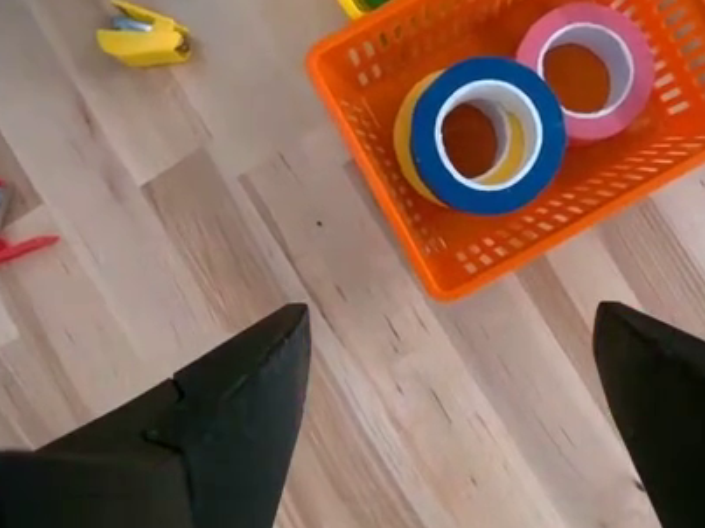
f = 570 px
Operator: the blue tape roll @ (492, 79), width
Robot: About 6.1 centimeters.
